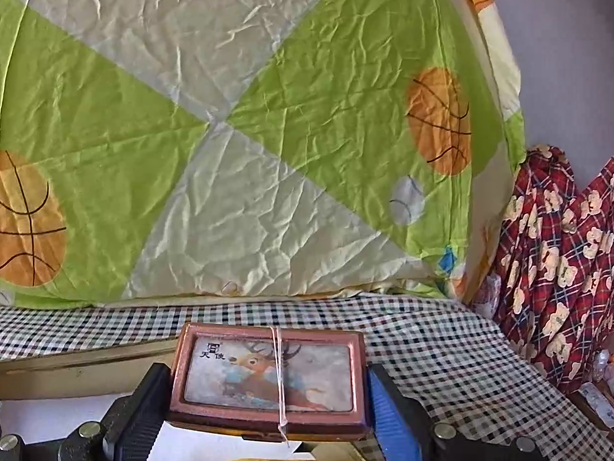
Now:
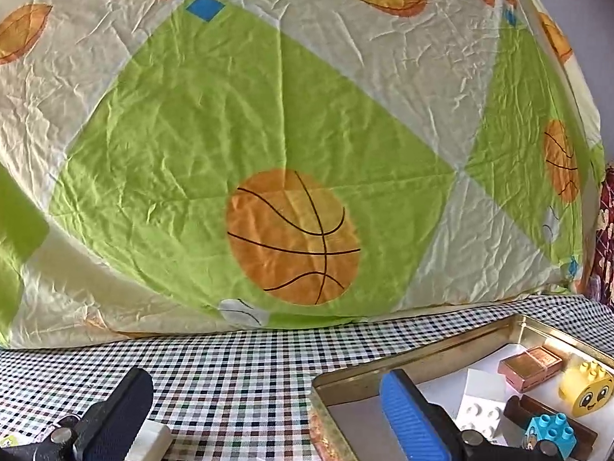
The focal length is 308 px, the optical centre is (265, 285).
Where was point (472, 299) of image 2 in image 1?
[247, 291]
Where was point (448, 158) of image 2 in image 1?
[195, 106]
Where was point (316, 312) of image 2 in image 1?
[41, 293]
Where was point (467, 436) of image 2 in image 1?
on the gripper
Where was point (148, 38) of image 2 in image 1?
out of view
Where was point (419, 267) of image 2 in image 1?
[145, 248]
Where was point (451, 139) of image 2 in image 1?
[206, 82]
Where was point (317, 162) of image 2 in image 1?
[24, 138]
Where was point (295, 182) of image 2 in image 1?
[6, 162]
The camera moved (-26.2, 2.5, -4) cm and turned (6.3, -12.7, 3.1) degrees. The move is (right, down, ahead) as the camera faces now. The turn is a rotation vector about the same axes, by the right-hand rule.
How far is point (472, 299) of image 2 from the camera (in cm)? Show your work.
Match in image 1: (247, 291)
Lens distortion: too large to triangulate
Depth ~ 40.0 cm
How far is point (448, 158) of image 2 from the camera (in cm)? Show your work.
Match in image 1: (195, 106)
Lens distortion: too large to triangulate
Depth ~ 33.4 cm
